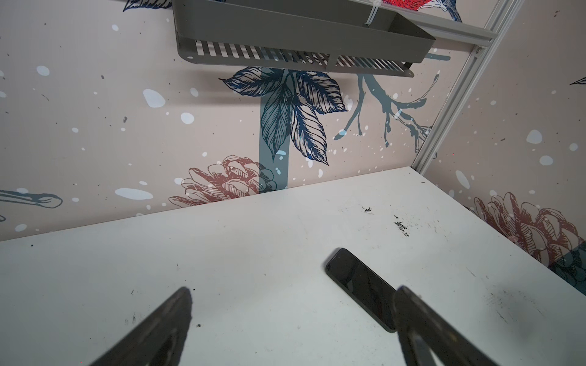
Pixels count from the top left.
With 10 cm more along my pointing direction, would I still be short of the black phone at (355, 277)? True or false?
true

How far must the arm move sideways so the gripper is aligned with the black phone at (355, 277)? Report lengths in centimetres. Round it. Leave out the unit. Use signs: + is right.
13

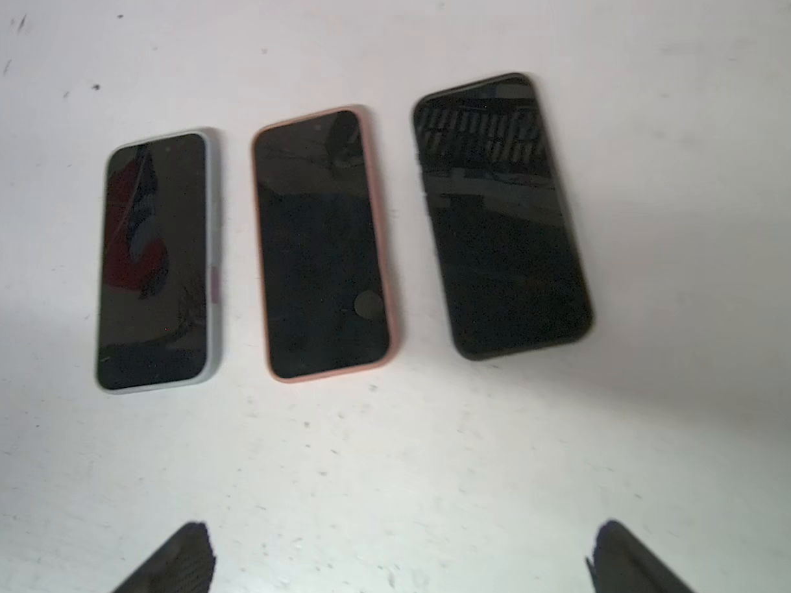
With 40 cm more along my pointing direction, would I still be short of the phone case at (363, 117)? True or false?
false

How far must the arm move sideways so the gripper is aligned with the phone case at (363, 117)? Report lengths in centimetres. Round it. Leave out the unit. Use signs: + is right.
-2

